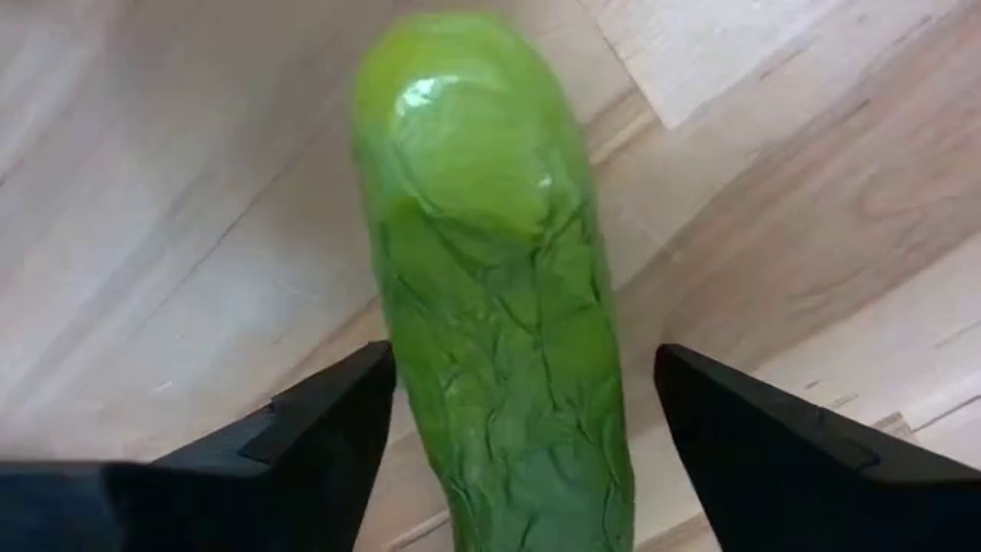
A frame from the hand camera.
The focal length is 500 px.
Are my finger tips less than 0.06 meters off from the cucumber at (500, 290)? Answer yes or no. Yes
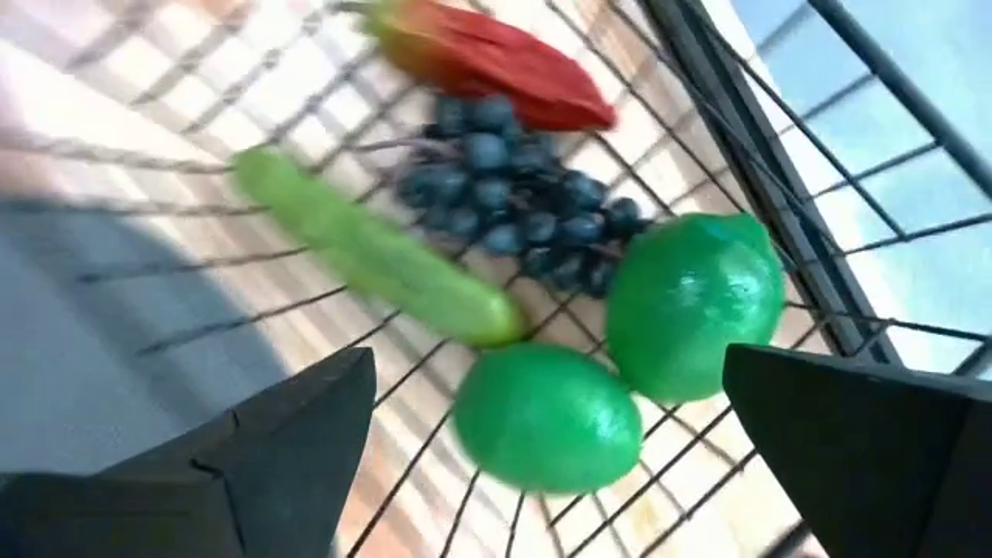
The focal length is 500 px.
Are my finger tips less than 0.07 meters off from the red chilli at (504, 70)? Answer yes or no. No
